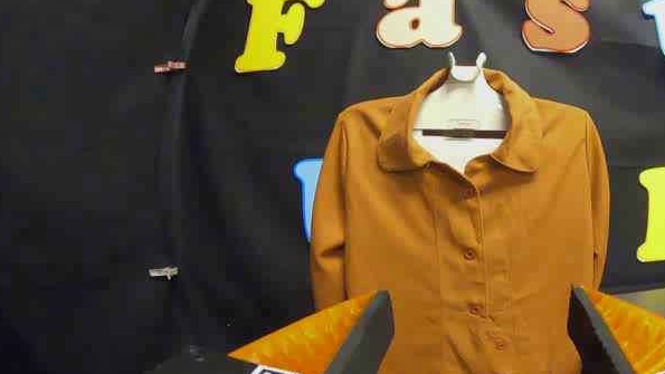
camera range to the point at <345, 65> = 94 centimeters
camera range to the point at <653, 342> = 7 centimeters
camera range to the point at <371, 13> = 92 centimeters
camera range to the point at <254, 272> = 106 centimeters
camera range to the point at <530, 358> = 43 centimeters
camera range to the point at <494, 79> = 48 centimeters
